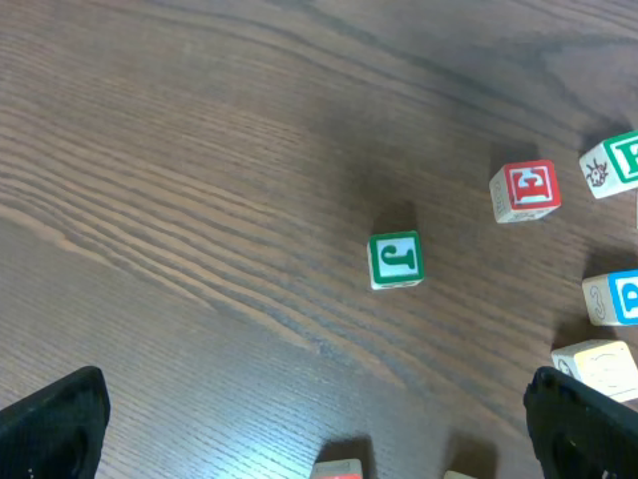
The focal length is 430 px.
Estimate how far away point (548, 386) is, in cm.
8.6
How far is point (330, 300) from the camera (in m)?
0.289
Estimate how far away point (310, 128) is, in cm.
31.6
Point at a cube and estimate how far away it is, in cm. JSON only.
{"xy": [624, 160], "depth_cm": 26.0}
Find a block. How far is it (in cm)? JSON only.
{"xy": [524, 184], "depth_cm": 26.2}
